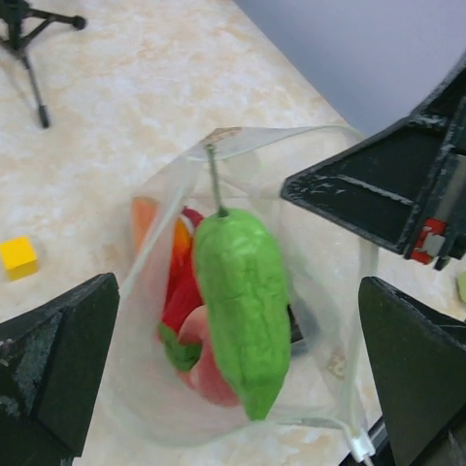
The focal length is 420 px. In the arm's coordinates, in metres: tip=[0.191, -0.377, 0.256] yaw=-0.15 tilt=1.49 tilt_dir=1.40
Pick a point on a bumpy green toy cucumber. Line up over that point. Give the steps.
Bumpy green toy cucumber: pixel (244, 291)
Spot straight below the gripper: (131, 420)
Offset right in the image ≈ 0.016 m
Offset up in the image ≈ 0.019 m
Image right, in the arm's axes = (cos(yaw), sin(yaw)) = (cos(-0.15), sin(-0.15)) = (0.989, -0.149)
Image up, in the arm's axes = (-sin(yaw), cos(yaw)) = (0.149, 0.989)
Move = offset right × image right + offset up × image up = 0.016 × (0.989, -0.149) + 0.019 × (0.149, 0.989) = (0.019, 0.016) m
Target = tip + move = (0.191, -0.377) + (0.019, 0.016) = (0.210, -0.361) m
Length of the move = √(0.019² + 0.016²) = 0.025 m
Lined up before the move (within 0.02 m)? 0.025 ≥ 0.02, so no
